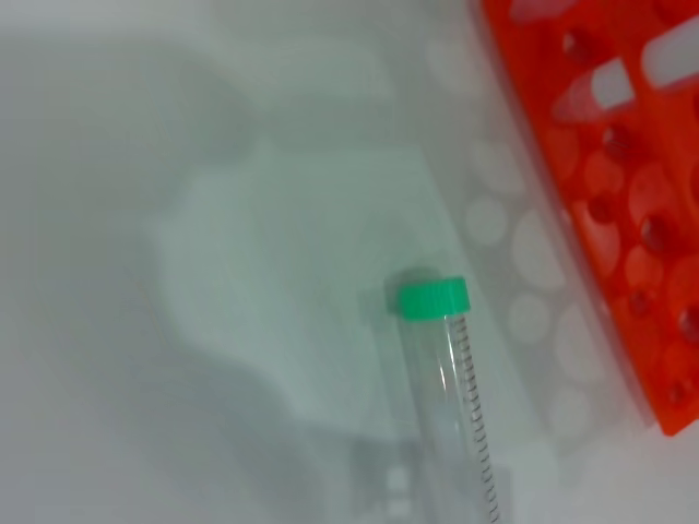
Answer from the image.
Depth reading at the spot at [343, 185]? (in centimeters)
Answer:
approximately 21.0cm
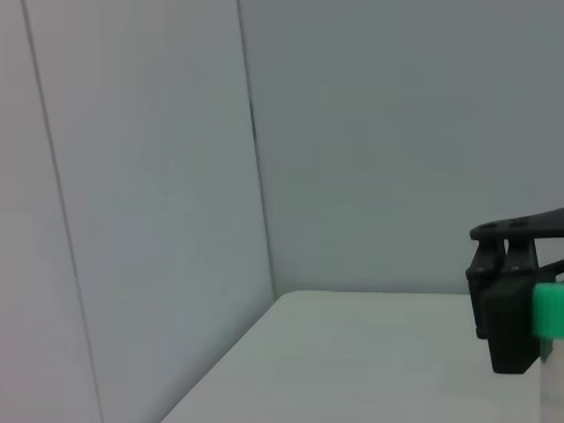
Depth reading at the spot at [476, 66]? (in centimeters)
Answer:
approximately 82.1cm
